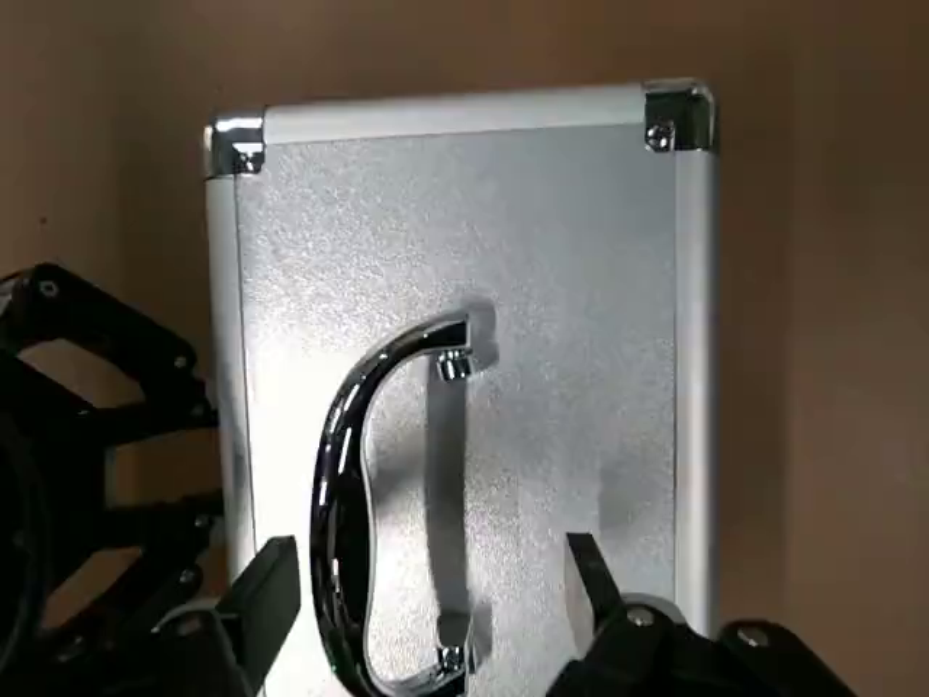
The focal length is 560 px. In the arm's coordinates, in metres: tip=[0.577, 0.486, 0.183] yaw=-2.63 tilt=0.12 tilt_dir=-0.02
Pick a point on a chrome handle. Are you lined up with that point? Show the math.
Chrome handle: pixel (346, 492)
Going straight down, the gripper lands at: (446, 520)
Error right in the image: about -0.022 m
Error up in the image: about 0.017 m
Image right, in the arm's axes = (cos(yaw), sin(yaw)) = (cos(-2.63), sin(-2.63)) = (-0.872, -0.490)
Image up, in the arm's axes = (-sin(yaw), cos(yaw)) = (0.490, -0.872)
Move = error right * image right + error up * image up = -0.022 * (-0.872, -0.490) + 0.017 * (0.490, -0.872) = (0.028, -0.004) m
Goal = tip + move = (0.577, 0.486) + (0.028, -0.004) = (0.605, 0.482) m
Distance to move = sqrt(0.028^2 + (-0.004)^2) = 0.028 m
Lined up (within 0.02 m)? 0.028 >= 0.02, so no
